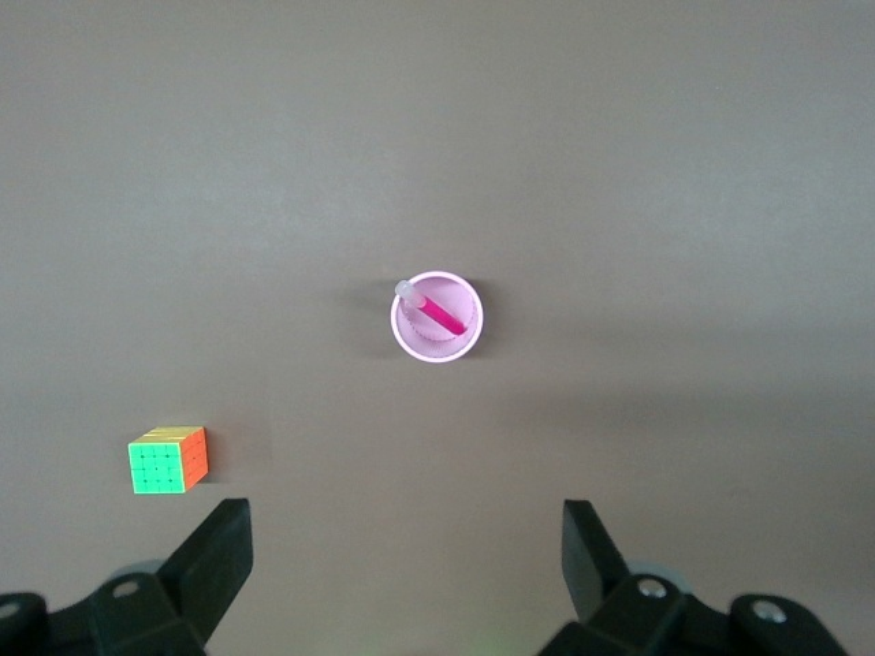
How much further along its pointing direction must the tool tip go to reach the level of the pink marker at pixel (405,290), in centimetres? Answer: 35.8 centimetres
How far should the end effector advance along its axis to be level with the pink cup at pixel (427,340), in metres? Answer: 0.435 metres
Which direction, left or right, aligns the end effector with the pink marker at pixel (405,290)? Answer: left
